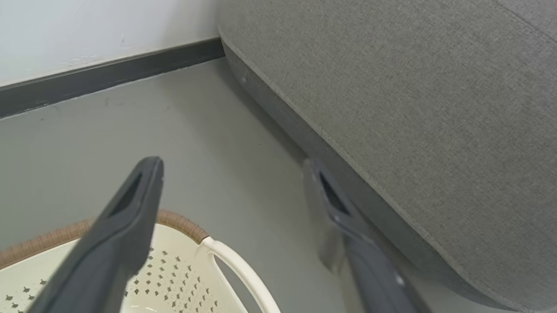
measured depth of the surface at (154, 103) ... 53.6 centimetres
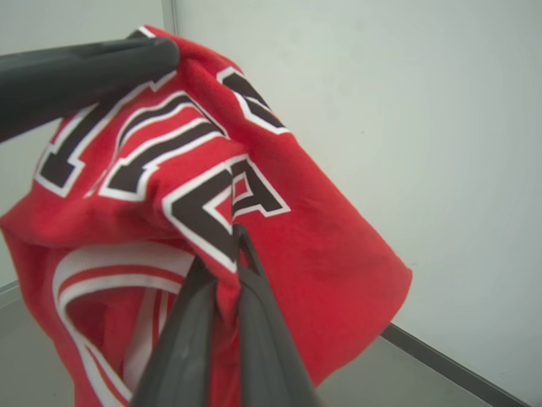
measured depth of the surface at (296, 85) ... 57.2 centimetres
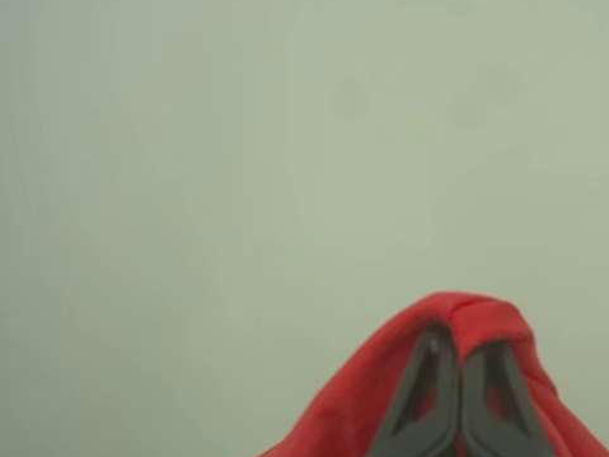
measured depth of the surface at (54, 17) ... 72.7 centimetres
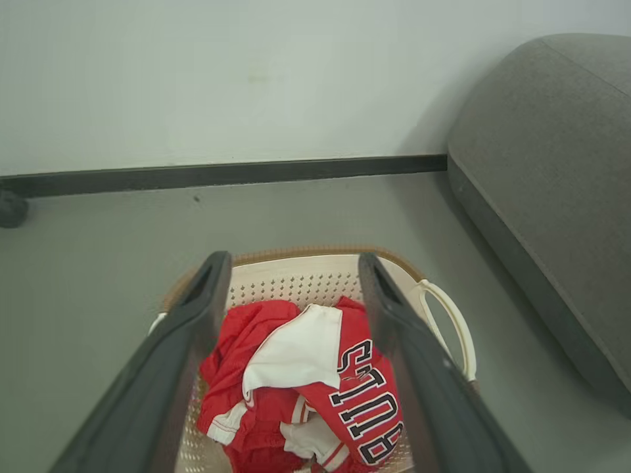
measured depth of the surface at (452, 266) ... 59.4 centimetres
